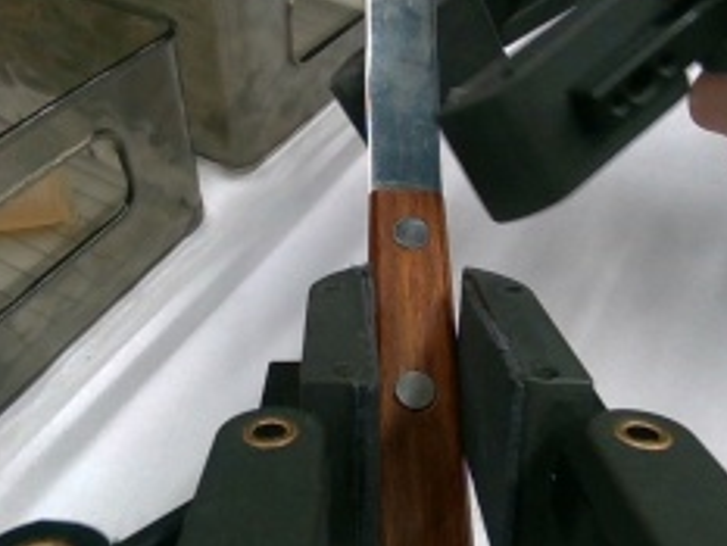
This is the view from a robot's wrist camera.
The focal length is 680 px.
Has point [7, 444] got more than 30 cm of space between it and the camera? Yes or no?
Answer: no
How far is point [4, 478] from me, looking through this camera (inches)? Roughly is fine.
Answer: roughly 7 in
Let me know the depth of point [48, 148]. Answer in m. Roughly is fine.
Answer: roughly 0.17 m
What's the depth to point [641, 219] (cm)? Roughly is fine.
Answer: roughly 27 cm
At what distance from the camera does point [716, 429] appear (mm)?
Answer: roughly 204 mm
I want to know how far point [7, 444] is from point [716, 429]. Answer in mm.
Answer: roughly 209 mm
